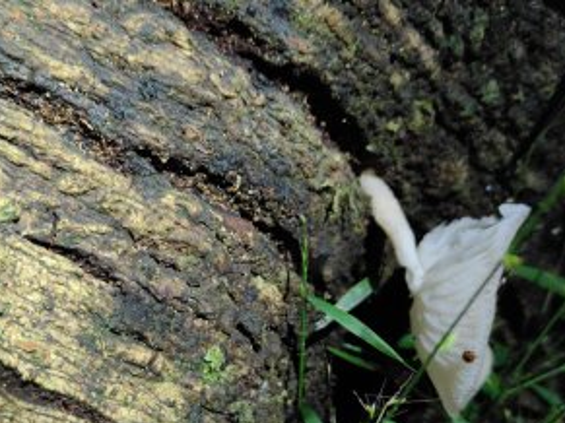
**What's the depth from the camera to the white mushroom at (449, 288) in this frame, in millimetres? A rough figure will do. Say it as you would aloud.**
three hundred sixty-seven millimetres

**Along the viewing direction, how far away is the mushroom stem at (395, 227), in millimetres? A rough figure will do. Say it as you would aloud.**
three hundred seventy-one millimetres

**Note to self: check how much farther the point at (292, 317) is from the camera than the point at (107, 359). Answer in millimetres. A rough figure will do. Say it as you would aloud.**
forty-eight millimetres

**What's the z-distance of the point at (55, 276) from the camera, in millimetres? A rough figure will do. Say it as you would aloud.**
two hundred ninety-seven millimetres

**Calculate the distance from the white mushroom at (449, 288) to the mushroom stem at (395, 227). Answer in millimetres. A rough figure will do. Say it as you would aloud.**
twenty-seven millimetres

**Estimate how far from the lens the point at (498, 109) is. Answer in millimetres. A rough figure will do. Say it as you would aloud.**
three hundred ninety millimetres

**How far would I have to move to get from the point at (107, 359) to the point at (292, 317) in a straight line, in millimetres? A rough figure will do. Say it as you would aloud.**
seventy-three millimetres

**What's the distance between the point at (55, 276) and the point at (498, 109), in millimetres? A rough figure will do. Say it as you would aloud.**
one hundred eighty-one millimetres

